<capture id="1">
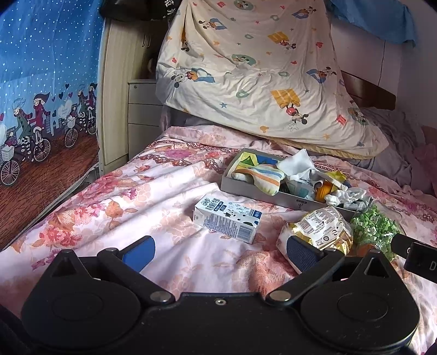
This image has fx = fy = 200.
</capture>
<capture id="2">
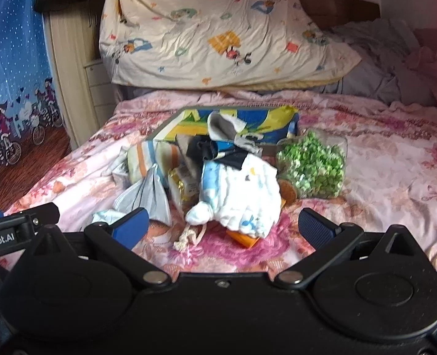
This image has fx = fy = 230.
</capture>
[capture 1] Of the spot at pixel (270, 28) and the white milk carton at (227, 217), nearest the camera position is the white milk carton at (227, 217).
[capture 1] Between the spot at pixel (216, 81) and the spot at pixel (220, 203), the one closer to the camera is the spot at pixel (220, 203).
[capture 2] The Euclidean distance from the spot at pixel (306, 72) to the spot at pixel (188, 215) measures 76.0 centimetres.
